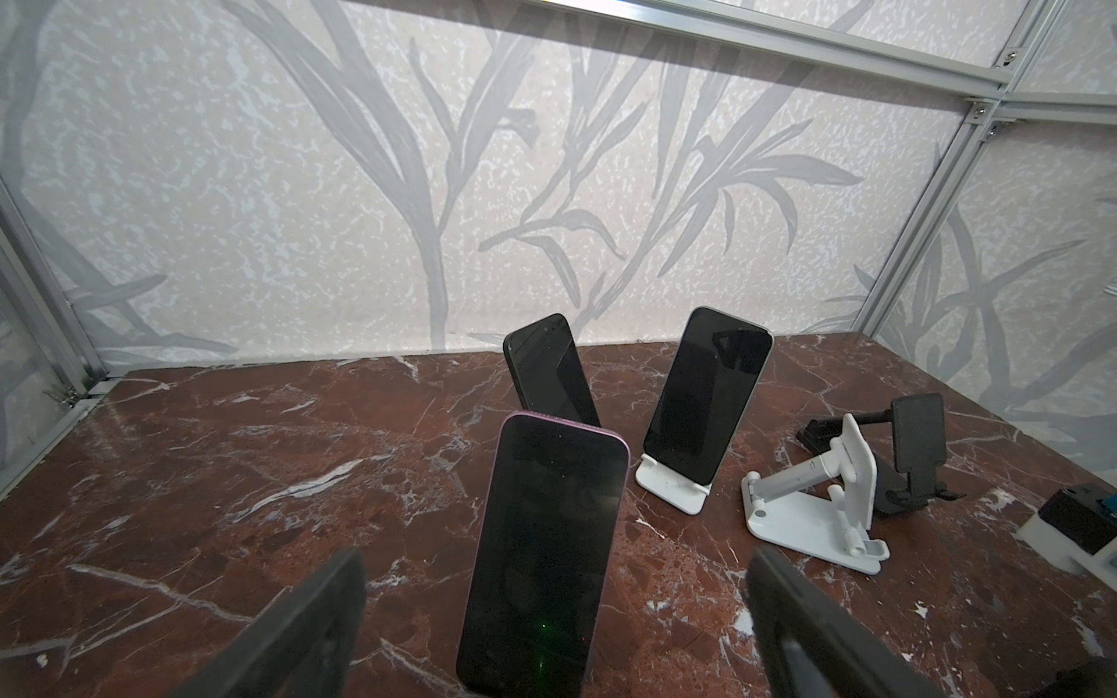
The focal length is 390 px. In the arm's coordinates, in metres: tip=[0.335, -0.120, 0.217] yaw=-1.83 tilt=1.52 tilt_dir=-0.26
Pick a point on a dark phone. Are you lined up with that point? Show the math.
Dark phone: pixel (541, 355)
Going straight down, the gripper lands: below the image
Offset right in the image: about -0.004 m
Offset up in the image: about 0.205 m
Image right, in the arm's axes = (cos(yaw), sin(yaw)) = (cos(-1.83), sin(-1.83)) = (-0.256, -0.967)
Image up, in the arm's axes = (-sin(yaw), cos(yaw)) = (0.967, -0.256)
Move = offset right * image right + offset up * image up = -0.004 * (-0.256, -0.967) + 0.205 * (0.967, -0.256) = (0.199, -0.049) m
New position = tip + move = (0.335, -0.120) + (0.199, -0.049) = (0.534, -0.169) m
Distance to move = sqrt(0.199^2 + (-0.049)^2) = 0.205 m
Lined up (within 0.02 m)? 0.205 >= 0.02, so no
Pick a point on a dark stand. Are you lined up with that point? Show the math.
Dark stand: pixel (909, 485)
Going straight down, the gripper lands: below the image
Offset right in the image: about 0.363 m
Offset up in the image: about 0.208 m
Image right, in the arm's axes = (cos(yaw), sin(yaw)) = (cos(-1.83), sin(-1.83)) = (-0.256, -0.967)
Image up, in the arm's axes = (-sin(yaw), cos(yaw)) = (0.967, -0.256)
Move = offset right * image right + offset up * image up = 0.363 * (-0.256, -0.967) + 0.208 * (0.967, -0.256) = (0.108, -0.404) m
New position = tip + move = (0.335, -0.120) + (0.108, -0.404) = (0.443, -0.524) m
Distance to move = sqrt(0.108^2 + (-0.404)^2) = 0.418 m
Lined up (within 0.02 m)? 0.418 >= 0.02, so no
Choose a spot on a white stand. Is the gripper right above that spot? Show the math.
White stand: pixel (820, 527)
Going straight down, the gripper lands: below the image
Offset right in the image: about 0.271 m
Offset up in the image: about 0.180 m
Image right, in the arm's axes = (cos(yaw), sin(yaw)) = (cos(-1.83), sin(-1.83)) = (-0.256, -0.967)
Image up, in the arm's axes = (-sin(yaw), cos(yaw)) = (0.967, -0.256)
Move = offset right * image right + offset up * image up = 0.271 * (-0.256, -0.967) + 0.180 * (0.967, -0.256) = (0.105, -0.308) m
New position = tip + move = (0.335, -0.120) + (0.105, -0.308) = (0.440, -0.428) m
Distance to move = sqrt(0.105^2 + (-0.308)^2) = 0.325 m
Lined up (within 0.02 m)? 0.325 >= 0.02, so no
